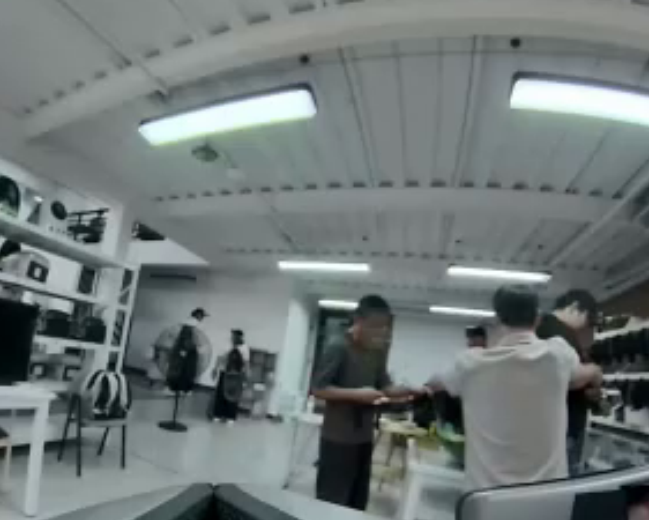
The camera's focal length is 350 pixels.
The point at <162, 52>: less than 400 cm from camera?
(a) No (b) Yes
(b) Yes
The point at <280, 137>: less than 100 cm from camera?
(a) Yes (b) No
(b) No
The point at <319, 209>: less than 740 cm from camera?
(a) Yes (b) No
(a) Yes
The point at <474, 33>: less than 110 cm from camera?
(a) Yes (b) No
(b) No
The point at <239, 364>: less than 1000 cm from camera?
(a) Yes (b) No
(a) Yes
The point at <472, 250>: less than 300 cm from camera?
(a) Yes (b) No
(b) No
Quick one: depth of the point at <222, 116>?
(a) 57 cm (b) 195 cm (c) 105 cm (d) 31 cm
(b) 195 cm
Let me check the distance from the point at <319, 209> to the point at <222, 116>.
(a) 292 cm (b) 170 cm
(b) 170 cm
